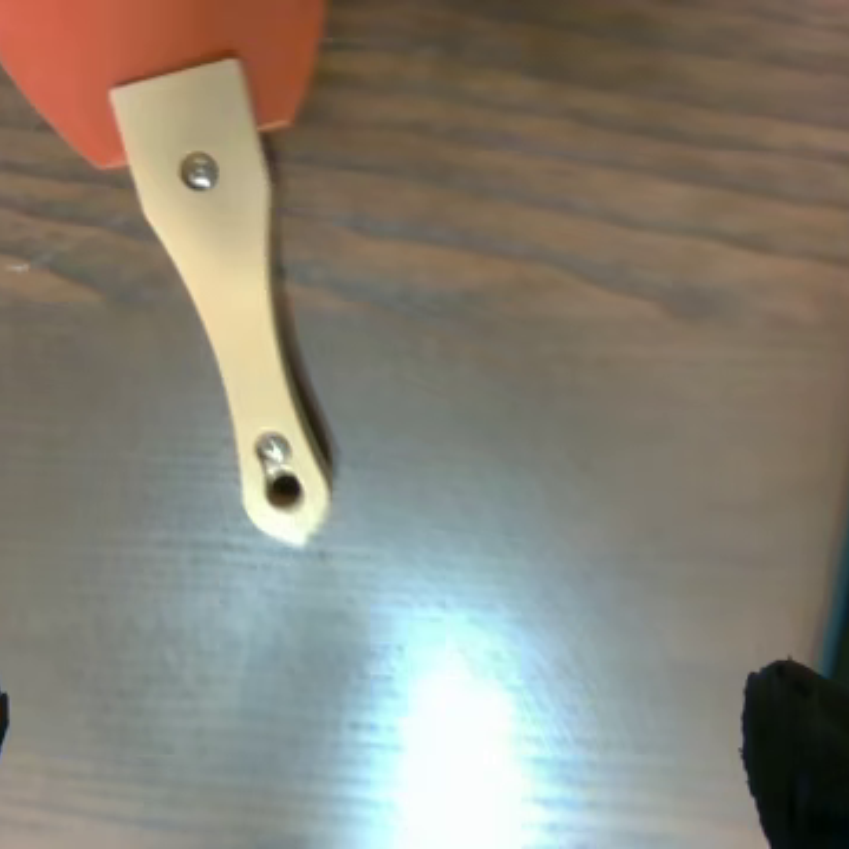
How would the gripper need to translate, in its own coordinates, for its tips to touch the scraper? (Unit: cm) Count right and up and forward as positive.
-5.4, 6.7, 14.1
How far up or down in the gripper frame must the TCP shift to be aligned with the screw near (199, 168)? (Unit: cm) Positive means up.
4.5
Tell me the along-axis distance from the gripper's tips to the screw near (199, 168). (Unit: cm)
13.8
My fingers vs the screw near (199, 168): how far apart, left to right? (Unit: cm) Count right as positive.
-4.6
